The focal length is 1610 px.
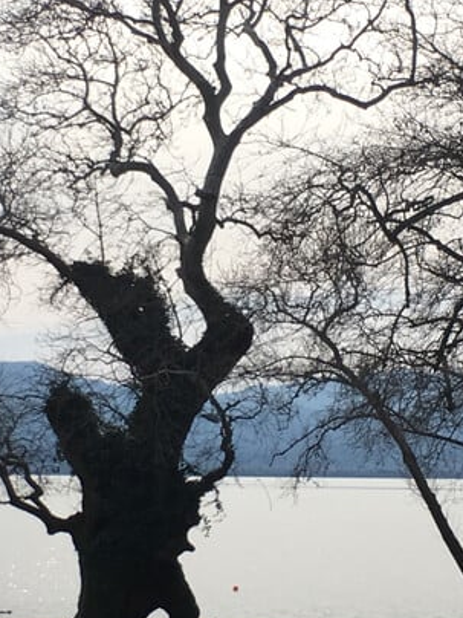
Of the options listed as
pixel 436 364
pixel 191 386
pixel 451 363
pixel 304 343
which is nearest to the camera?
pixel 436 364

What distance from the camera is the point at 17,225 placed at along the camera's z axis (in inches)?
1184

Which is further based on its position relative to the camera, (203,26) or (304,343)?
(304,343)

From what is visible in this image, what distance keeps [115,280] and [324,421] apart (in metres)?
5.78

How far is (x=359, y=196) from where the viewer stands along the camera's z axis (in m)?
19.7

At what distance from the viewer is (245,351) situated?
28374 millimetres

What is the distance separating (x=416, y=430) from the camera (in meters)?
23.8

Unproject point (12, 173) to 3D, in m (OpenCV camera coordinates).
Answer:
(-4.10, -2.54, 30.25)

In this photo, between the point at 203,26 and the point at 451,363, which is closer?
the point at 451,363

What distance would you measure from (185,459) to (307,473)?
16.6 ft

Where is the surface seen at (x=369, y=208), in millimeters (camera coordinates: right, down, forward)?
(1688, -1228, 19785)

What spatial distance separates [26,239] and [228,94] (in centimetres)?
455

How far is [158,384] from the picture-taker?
27.2 meters

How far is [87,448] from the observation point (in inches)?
1108

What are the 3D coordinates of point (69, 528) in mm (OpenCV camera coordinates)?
(-2943, 3984, 29271)

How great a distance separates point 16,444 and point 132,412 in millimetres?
3777

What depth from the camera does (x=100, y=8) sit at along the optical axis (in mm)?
29102

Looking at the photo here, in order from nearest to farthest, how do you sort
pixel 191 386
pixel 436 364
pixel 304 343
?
pixel 436 364
pixel 191 386
pixel 304 343

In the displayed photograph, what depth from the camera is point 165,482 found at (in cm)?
2793

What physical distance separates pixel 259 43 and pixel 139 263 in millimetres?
4553

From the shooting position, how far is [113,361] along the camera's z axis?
27981mm

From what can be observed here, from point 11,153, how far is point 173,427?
6541 millimetres

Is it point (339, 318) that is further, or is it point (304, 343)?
point (304, 343)
